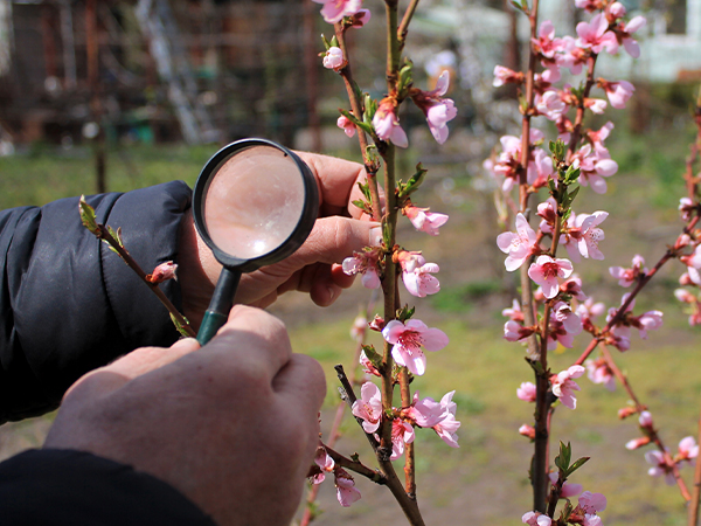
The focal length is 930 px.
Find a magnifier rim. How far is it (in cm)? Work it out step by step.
Location: (291, 239)
Edges: (200, 173), (306, 237)
Apparent size = √((306 − 200)² + (237 − 173)²) = 124 px
Physical size ≈ 6.6 cm
Distance from the camera = focal length × physical size / apparent size = 930 × 6.6 / 124 = 49.5 cm
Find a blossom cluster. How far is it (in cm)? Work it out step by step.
Location: (408, 417)
Edges: (353, 409), (459, 424)
Apparent size = √((459 − 353)² + (424 − 409)²) = 107 px
Physical size ≈ 5.8 cm
Distance from the camera = focal length × physical size / apparent size = 930 × 5.8 / 107 = 50.4 cm
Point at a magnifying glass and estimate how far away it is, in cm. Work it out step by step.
Location: (251, 214)
Edges: (205, 343), (277, 144)
Apparent size = √((277 − 205)² + (343 − 144)²) = 212 px
Physical size ≈ 12.0 cm
Distance from the camera = focal length × physical size / apparent size = 930 × 12.0 / 212 = 52.6 cm
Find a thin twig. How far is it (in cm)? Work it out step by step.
Location: (358, 116)
Edges: (339, 22), (379, 219)
Apparent size = √((379 − 339)² + (219 − 22)²) = 201 px
Physical size ≈ 10.8 cm
Distance from the camera = focal length × physical size / apparent size = 930 × 10.8 / 201 = 50.0 cm
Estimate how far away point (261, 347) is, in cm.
43.2
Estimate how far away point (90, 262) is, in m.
0.634
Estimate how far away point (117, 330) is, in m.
0.642
